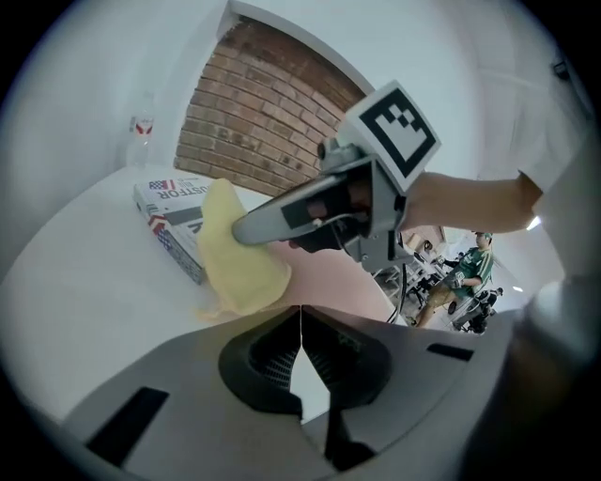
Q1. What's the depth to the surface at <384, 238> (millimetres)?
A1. The range from the camera to the surface at <384, 238> is 132 mm.

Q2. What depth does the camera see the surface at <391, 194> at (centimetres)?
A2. The camera sees the surface at <391, 194> at a depth of 11 cm.

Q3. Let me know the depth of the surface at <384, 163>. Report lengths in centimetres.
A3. The camera sees the surface at <384, 163> at a depth of 10 cm.

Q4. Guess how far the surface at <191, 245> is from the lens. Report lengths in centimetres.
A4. The camera is separated from the surface at <191, 245> by 16 cm.

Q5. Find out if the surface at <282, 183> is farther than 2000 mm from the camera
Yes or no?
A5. No

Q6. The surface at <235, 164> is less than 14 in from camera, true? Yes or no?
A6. No

